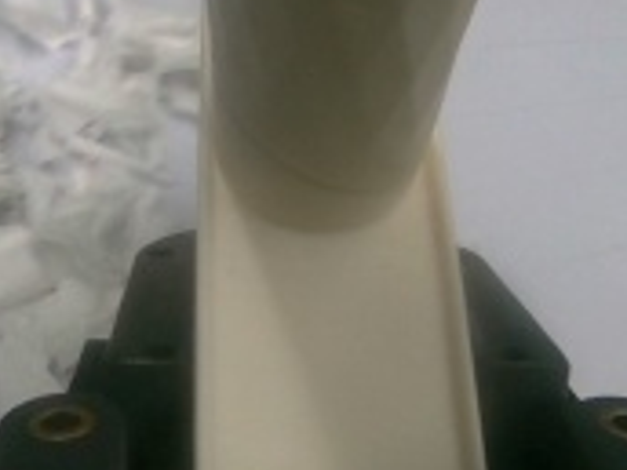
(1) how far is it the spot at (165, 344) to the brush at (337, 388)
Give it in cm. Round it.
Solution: 2 cm
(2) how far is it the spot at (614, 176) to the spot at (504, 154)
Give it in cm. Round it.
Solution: 5 cm
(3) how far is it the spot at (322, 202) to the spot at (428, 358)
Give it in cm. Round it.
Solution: 2 cm
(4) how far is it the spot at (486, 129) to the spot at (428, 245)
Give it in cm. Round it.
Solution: 20 cm
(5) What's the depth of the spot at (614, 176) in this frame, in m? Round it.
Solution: 0.29 m
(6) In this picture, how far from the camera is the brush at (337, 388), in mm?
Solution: 79 mm
